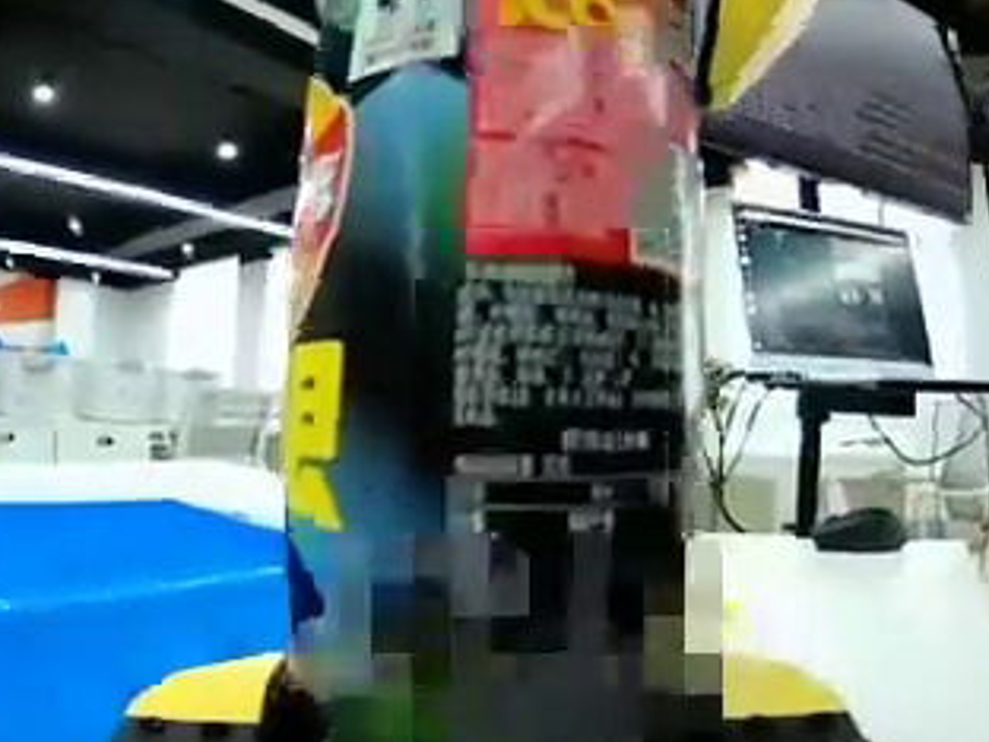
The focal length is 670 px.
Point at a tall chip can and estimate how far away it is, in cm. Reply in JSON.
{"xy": [489, 407], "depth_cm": 7.9}
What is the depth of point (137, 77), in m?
3.485
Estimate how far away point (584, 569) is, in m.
0.077
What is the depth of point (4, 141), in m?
3.916
